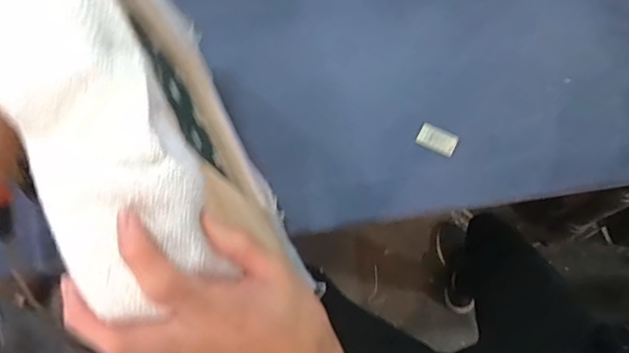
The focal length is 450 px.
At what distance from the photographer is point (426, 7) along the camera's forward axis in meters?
0.866

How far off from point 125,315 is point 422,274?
1.306m

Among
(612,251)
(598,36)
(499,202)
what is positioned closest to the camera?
(499,202)

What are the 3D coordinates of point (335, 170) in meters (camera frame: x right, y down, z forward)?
(0.034, -0.010, 0.740)

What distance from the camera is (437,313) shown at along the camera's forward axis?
1.414 metres

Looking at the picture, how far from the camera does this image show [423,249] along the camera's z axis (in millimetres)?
1437

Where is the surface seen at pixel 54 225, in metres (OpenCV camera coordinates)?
(-0.153, 0.029, 0.268)

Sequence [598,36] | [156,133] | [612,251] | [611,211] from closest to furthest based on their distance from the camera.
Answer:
[156,133] → [598,36] → [611,211] → [612,251]

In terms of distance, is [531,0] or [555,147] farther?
[531,0]

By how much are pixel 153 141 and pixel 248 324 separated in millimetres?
124

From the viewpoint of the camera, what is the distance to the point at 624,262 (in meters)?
1.416

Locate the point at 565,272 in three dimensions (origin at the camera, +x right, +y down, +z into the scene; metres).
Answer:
(0.802, 0.307, 1.439)

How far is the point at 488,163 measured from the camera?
0.740 m

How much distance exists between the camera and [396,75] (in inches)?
31.53

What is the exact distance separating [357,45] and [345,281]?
0.853 meters

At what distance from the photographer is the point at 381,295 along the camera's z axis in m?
1.461

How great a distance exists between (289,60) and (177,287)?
0.634 metres

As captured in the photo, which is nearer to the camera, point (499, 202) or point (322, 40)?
point (499, 202)

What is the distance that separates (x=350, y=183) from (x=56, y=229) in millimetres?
512

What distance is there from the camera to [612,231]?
4.523ft

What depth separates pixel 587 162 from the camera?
0.735 meters

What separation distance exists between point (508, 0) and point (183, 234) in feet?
2.670

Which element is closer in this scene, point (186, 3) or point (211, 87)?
point (211, 87)
